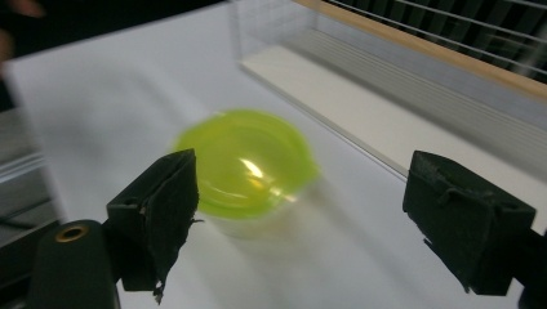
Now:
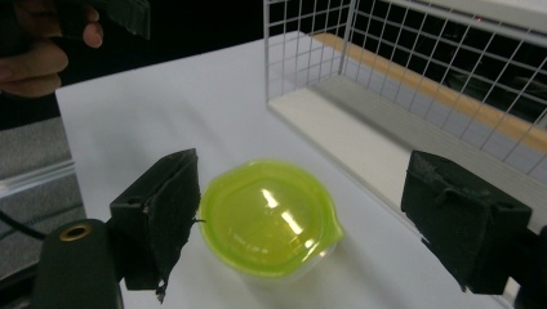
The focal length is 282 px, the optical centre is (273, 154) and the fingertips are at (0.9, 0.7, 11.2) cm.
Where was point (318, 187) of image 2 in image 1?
[291, 133]
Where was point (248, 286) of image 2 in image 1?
[228, 238]
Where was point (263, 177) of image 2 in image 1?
[234, 125]
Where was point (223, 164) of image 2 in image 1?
[191, 118]
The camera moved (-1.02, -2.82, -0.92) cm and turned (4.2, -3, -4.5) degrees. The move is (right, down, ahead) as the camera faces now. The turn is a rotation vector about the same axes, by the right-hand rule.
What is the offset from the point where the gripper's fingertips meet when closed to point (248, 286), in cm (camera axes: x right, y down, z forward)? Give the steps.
Match in image 1: (228, 238)
Lens distortion: small
Without the rotation = (228, 238) rotated by (-4.2, 3, 4.5) degrees = (235, 257)
Parallax in y = 257 - 286 = -29 px
Pixels from centre = 257 - 154 = 103 px
Depth = (focal length * move down - pixels from centre * move ahead) / parallax = (282 * (-2.82) - 103 * (-0.92)) / (-29) = (-795.24 - (-94.76)) / (-29) = -700.48 / (-29) = 24.2 cm
Right of the camera = (x - centre x) * depth / focal length = (248 - 273) * 24.2 / 282 = -2.1 cm
Down from the camera = (y - centre y) * depth / focal length = (286 - 154) * 24.2 / 282 = 11.3 cm
From the fingertips = (right, down, depth) - fingertips = (-2.1, 11.3, 24.2) - (0.9, 0.7, 11.2) = (-3.0, 10.6, 13.0) cm
Between the fingers? no
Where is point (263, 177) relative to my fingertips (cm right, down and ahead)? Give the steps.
Match in image 1: (234, 125)
Lens distortion: small
Without the rotation = (234, 125) rotated by (-4.2, 3, 4.5) degrees = (251, 144)
Parallax in y = 144 - 177 = -33 px
Pixels from centre = 144 - 154 = -10 px
Depth = (focal length * move down - pixels from centre * move ahead) / parallax = (282 * (-2.82) - (-10) * (-0.92)) / (-33) = (-795.24 - 9.2) / (-33) = -804.44 / (-33) = 24.4 cm
Right of the camera = (x - centre x) * depth / focal length = (263 - 273) * 24.4 / 282 = -0.9 cm
Down from the camera = (y - centre y) * depth / focal length = (177 - 154) * 24.4 / 282 = 2.0 cm
From the fingertips = (right, down, depth) - fingertips = (-0.9, 2.0, 24.4) - (0.9, 0.7, 11.2) = (-1.8, 1.3, 13.2) cm
Between the fingers? no
